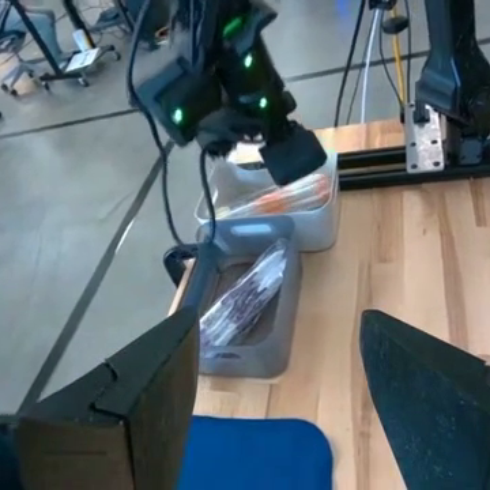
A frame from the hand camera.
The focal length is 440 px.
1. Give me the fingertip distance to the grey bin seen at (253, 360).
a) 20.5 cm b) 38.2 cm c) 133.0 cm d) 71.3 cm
b) 38.2 cm
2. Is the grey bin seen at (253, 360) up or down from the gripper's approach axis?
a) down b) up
a) down
